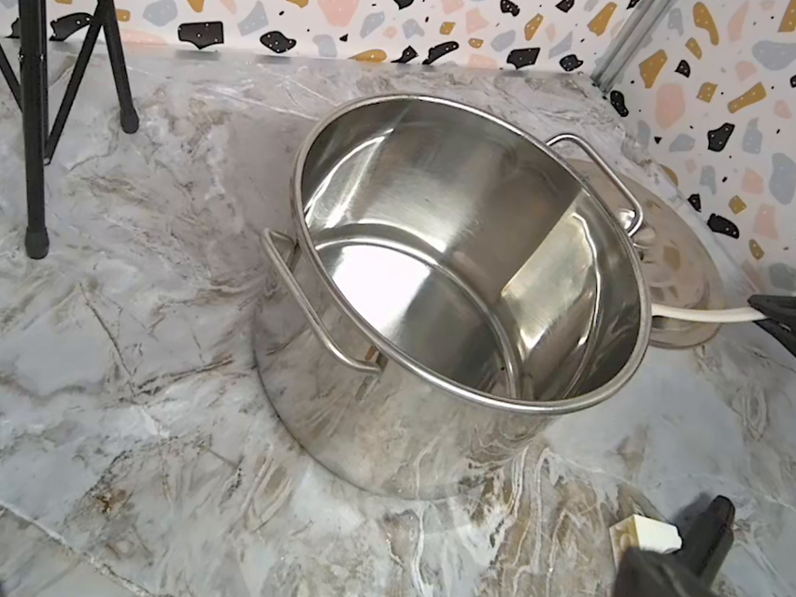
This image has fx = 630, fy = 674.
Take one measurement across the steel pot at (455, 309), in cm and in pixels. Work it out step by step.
Actual size ~ 28.3 cm
Edge pixels: (435, 497), (473, 108)
Size in the image = sqrt((473 - 435)**2 + (497 - 108)**2) = 391 px
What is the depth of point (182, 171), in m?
0.617
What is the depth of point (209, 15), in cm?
75.1
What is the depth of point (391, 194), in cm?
59.3
